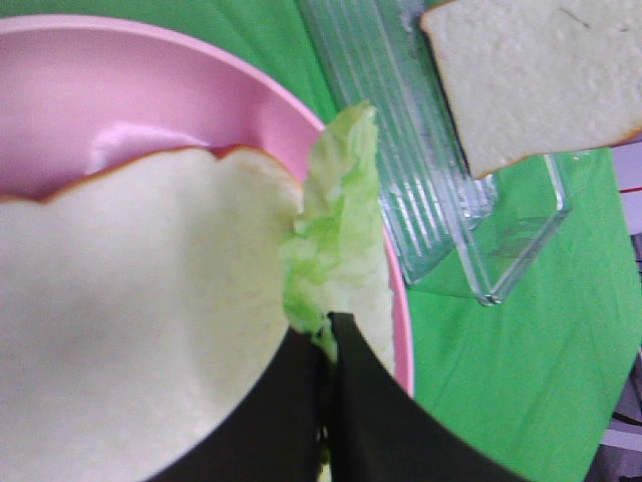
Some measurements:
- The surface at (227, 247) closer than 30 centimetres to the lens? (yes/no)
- yes
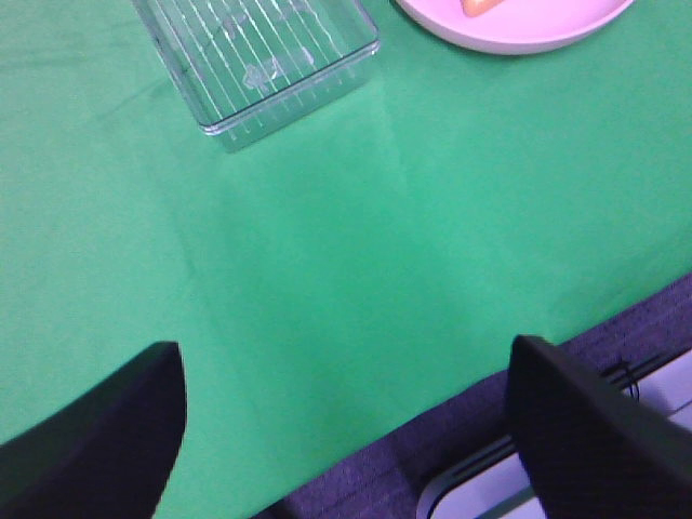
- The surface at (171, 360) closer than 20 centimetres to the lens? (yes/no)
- yes
